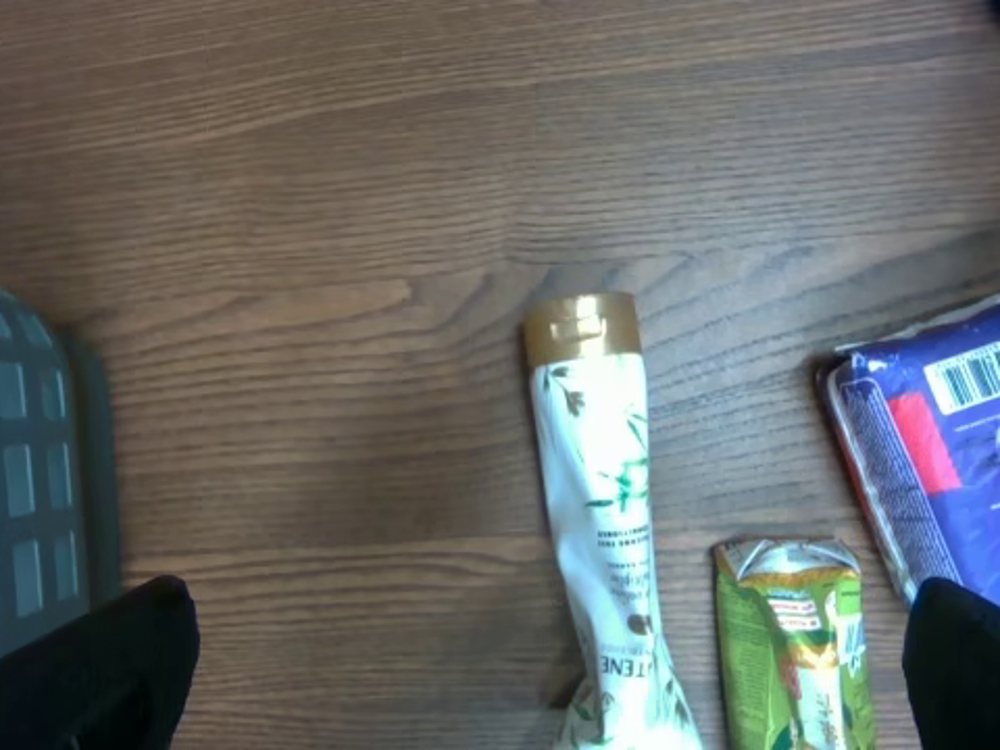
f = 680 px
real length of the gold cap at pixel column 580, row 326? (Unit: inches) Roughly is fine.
2 inches
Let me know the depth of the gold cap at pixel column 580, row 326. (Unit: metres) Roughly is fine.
0.27 metres
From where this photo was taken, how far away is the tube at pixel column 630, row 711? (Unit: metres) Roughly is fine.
0.25 metres
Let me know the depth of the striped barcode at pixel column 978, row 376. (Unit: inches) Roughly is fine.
10 inches
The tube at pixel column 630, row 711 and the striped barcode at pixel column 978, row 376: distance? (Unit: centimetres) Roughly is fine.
18 centimetres
